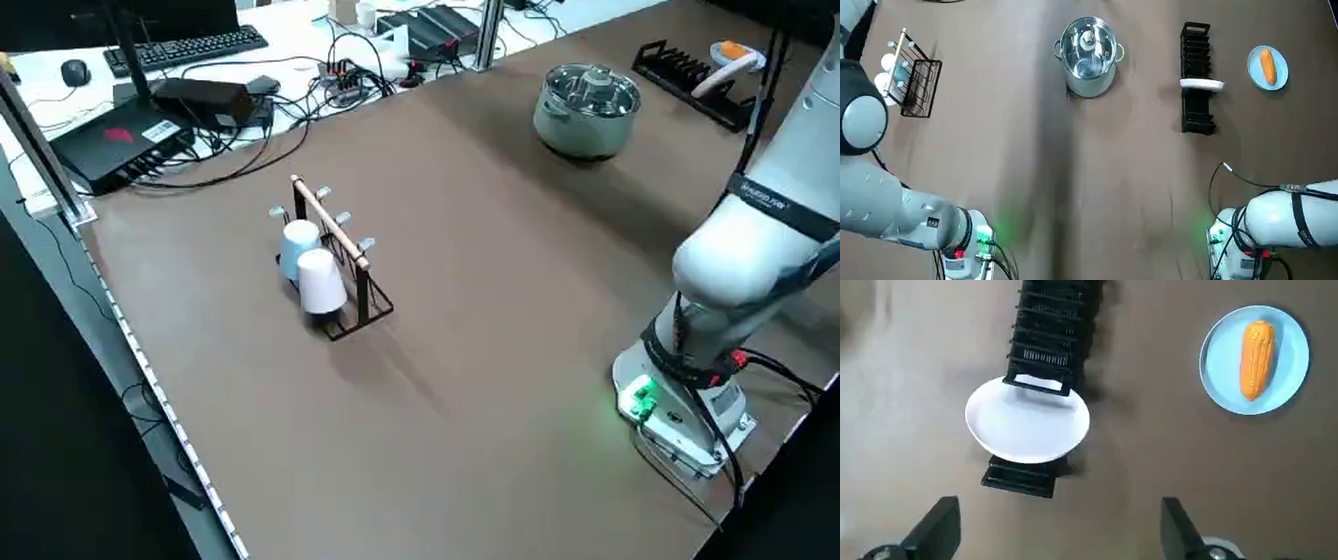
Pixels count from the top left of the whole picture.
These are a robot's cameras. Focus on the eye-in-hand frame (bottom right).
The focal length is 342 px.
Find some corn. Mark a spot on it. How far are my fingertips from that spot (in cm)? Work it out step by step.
Where the fingertips would meet: at (1062, 500), depth ≈ 15.6 cm
Corn: at (1256, 359), depth ≈ 54.9 cm
Ahead = object depth − fingertip depth = 54.9 − 15.6 = 39.3 cm
Right of the fingertips ≈ 29.2 cm
Down from the fingertips ≈ -8.9 cm
Total distance = √(ahead² + right² + down²) = √(39.3² + 29.2² + (-8.9)²) = 49.8 cm
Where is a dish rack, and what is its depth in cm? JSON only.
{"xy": [1054, 318], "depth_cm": 54.7}
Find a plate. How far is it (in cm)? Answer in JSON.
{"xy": [1221, 366], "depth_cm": 58.9}
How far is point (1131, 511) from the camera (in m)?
0.64
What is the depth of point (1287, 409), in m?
0.60
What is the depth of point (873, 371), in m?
0.60
